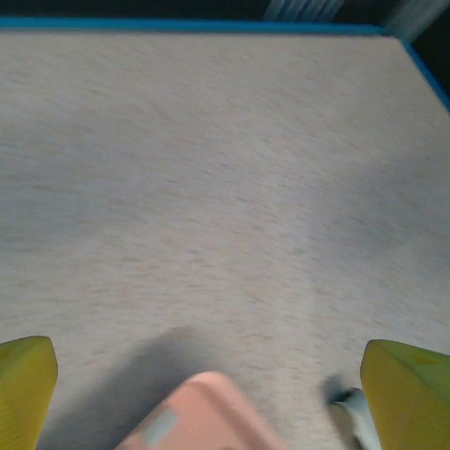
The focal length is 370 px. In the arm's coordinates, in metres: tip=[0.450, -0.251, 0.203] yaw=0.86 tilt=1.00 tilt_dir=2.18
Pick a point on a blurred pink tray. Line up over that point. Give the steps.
Blurred pink tray: at (207, 412)
Where the gripper would land: (107, 391)
Gap right in the image ≈ 0.073 m
Gap up in the image ≈ -0.011 m
Image right, in the arm's axes = (cos(yaw), sin(yaw)) = (cos(0.86), sin(0.86)) = (0.652, 0.758)
Image up, in the arm's axes = (-sin(yaw), cos(yaw)) = (-0.758, 0.652)
Move = gap right * image right + gap up * image up = 0.073 * (0.652, 0.758) + (-0.011) * (-0.758, 0.652) = (0.056, 0.048) m
New position = tip + move = (0.450, -0.251) + (0.056, 0.048) = (0.506, -0.203) m
Distance to move = sqrt(0.056^2 + 0.048^2) = 0.074 m
Already lined up (within 0.02 m)? 0.074 >= 0.02, so no
